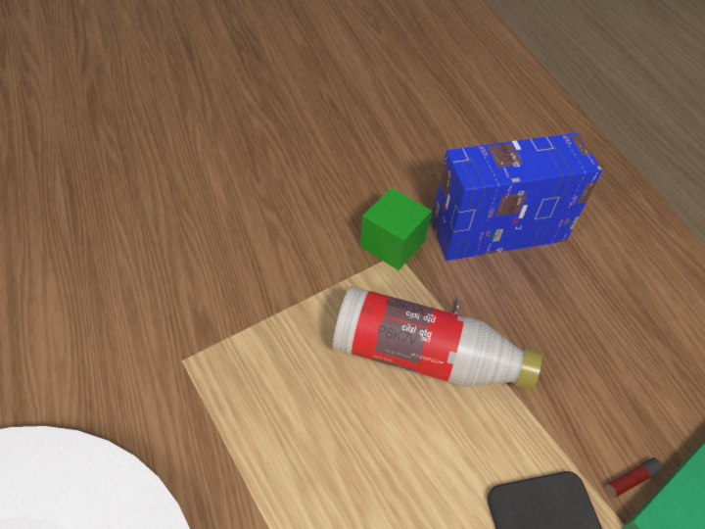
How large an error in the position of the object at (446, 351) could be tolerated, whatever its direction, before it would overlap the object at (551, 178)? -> about 0.076 m
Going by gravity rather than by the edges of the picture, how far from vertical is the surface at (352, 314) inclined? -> about 68°
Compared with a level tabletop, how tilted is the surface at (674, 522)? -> about 0°
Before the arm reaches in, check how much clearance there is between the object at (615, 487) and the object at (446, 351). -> about 0.081 m
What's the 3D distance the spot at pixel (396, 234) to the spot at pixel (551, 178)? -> about 0.133 m
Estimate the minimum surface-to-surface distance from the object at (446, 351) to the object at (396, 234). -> about 0.051 m
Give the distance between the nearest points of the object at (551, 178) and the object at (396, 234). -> about 0.012 m
